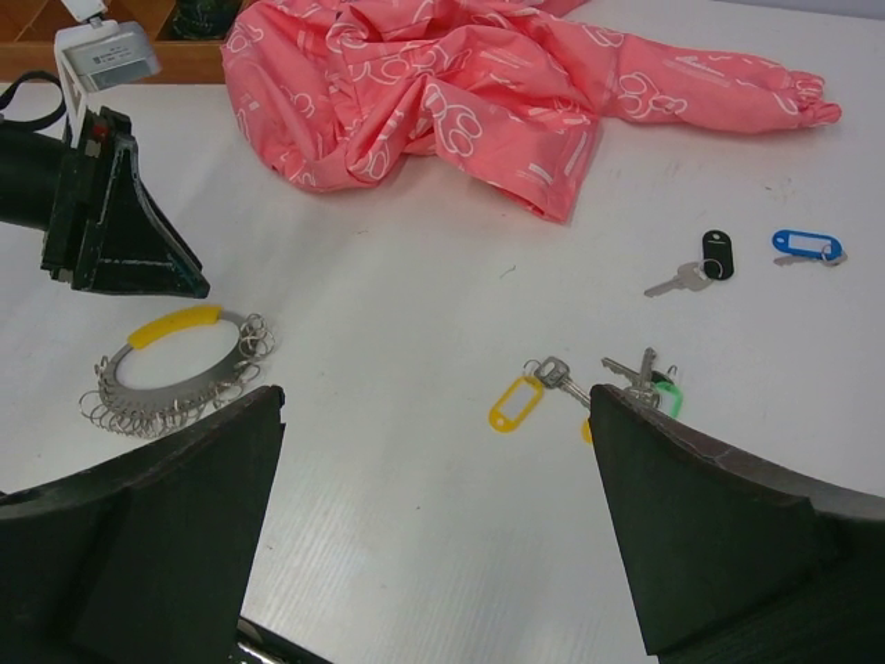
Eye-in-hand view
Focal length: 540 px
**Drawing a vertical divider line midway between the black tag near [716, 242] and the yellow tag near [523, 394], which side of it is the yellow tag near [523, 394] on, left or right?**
Left

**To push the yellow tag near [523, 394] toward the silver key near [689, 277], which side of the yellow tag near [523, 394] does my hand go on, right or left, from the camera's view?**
Left

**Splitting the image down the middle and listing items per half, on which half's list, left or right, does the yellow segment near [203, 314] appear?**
Left

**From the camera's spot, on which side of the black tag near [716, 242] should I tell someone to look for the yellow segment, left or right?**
Left

